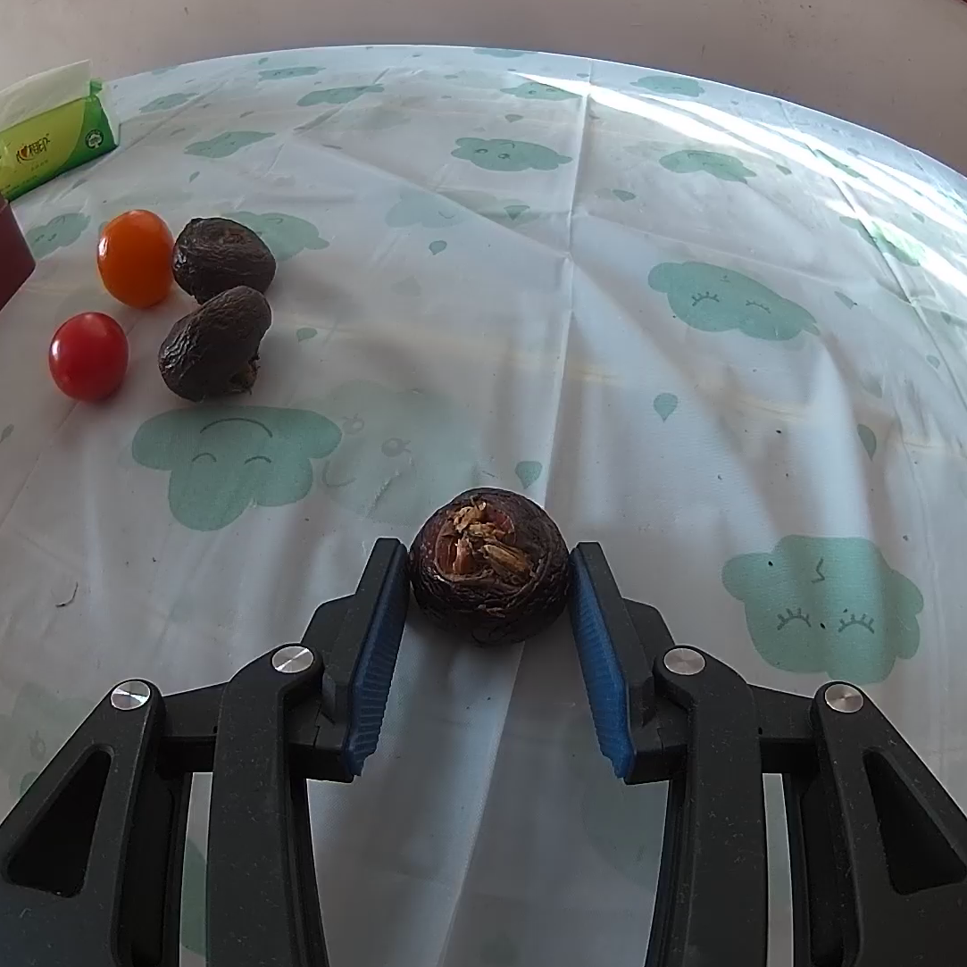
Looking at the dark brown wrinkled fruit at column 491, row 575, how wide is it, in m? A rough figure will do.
About 0.03 m, judging by the image.
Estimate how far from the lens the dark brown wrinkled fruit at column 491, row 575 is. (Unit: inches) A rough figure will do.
Estimated at 4 in.
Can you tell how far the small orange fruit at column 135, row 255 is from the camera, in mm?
Its depth is about 172 mm.
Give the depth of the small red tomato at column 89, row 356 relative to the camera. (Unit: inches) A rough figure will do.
About 6 in.
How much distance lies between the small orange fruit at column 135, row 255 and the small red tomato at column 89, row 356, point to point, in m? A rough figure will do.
That's roughly 0.05 m.
